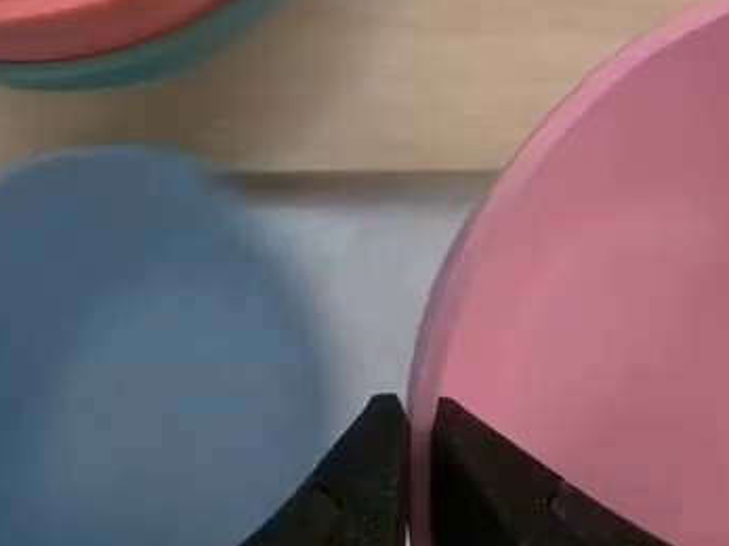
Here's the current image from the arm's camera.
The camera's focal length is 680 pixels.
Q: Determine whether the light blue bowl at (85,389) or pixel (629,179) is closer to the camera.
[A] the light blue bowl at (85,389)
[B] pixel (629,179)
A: B
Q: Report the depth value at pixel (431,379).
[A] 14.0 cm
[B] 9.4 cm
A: B
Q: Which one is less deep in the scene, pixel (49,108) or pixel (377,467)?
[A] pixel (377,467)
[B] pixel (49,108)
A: A
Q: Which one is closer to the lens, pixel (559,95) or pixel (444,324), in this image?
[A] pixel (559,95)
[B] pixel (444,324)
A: B
